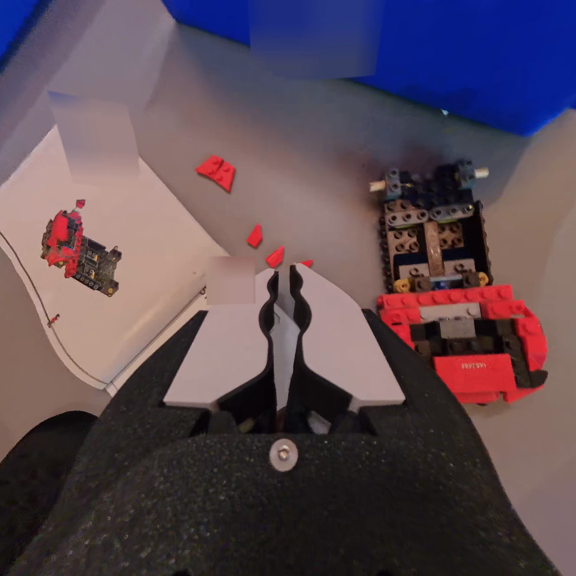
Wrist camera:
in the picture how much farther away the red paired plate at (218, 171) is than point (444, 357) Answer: Approximately 5.7 centimetres.
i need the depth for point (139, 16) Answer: That's 19.6 centimetres.
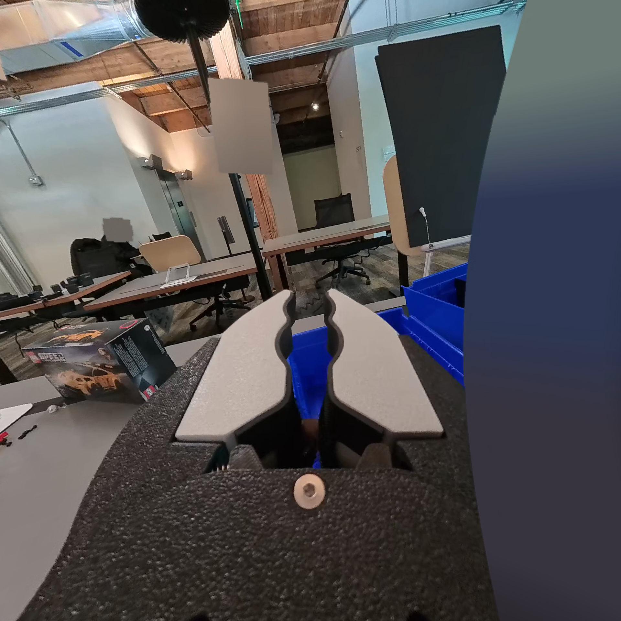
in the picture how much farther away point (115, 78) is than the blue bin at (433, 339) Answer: Approximately 330.8 centimetres.
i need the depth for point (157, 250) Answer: That's 174.8 centimetres.
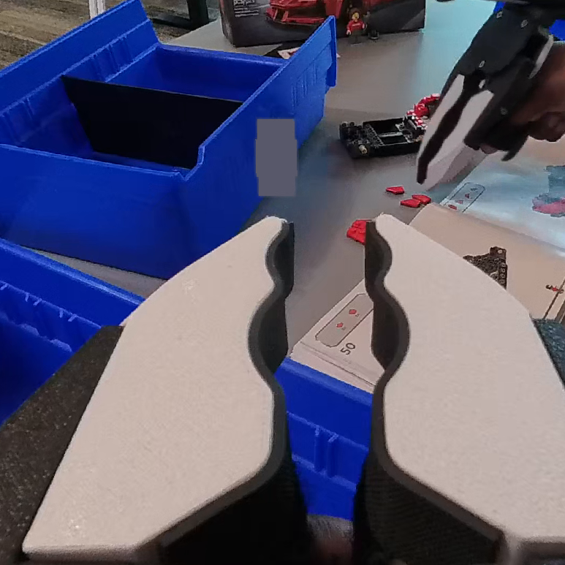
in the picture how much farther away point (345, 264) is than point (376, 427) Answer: Approximately 35.4 centimetres.
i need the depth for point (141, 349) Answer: That's 9.2 centimetres.
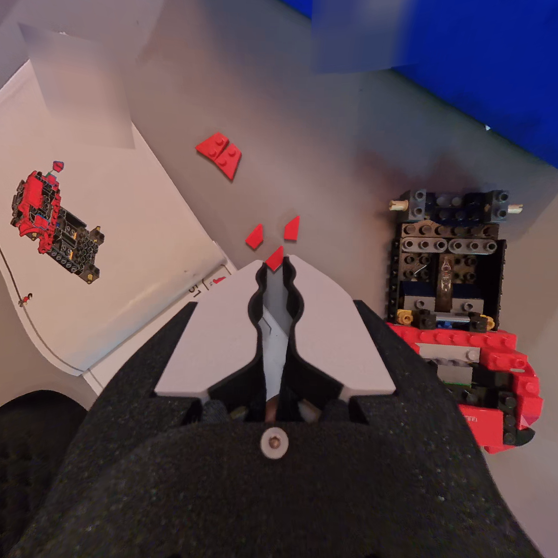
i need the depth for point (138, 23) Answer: That's 15.3 centimetres.
